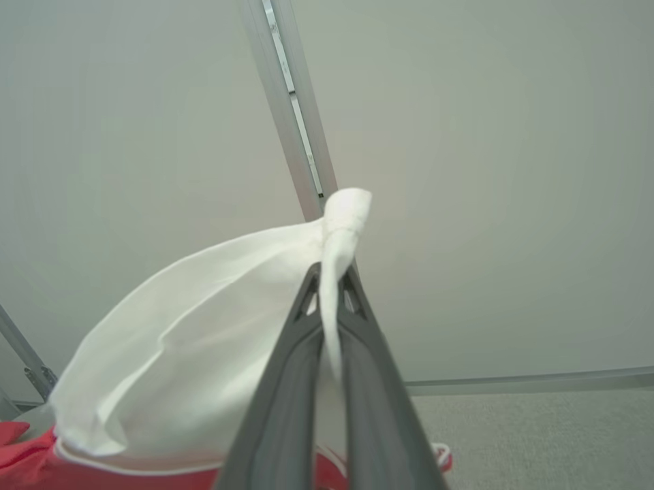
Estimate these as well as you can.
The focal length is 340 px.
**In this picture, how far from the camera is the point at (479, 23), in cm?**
37.8 centimeters

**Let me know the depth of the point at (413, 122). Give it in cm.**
42.9 centimeters

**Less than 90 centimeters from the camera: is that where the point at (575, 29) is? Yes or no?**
yes

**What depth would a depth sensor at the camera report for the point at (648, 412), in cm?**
32.9 centimeters

